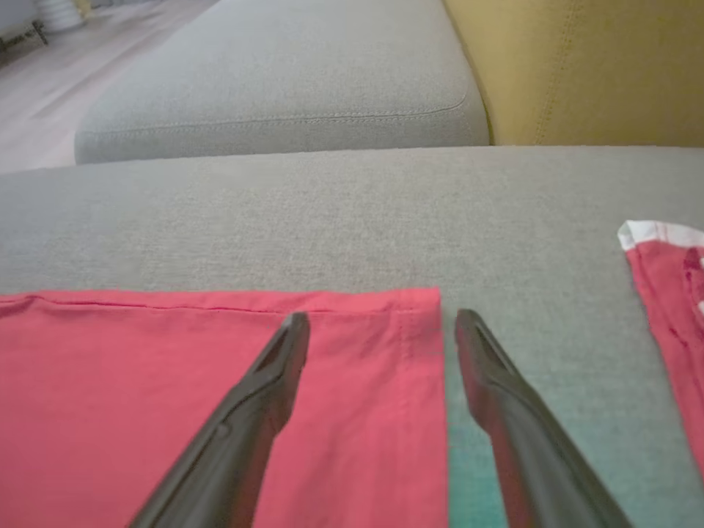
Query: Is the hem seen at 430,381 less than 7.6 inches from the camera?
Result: yes
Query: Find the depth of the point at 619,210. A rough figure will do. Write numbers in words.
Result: eight inches
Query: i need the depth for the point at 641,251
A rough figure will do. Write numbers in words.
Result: seven inches
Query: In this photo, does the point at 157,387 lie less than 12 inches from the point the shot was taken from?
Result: yes
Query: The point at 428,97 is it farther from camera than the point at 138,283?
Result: yes
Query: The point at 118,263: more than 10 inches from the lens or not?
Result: no
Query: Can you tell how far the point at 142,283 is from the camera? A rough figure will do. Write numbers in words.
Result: eight inches
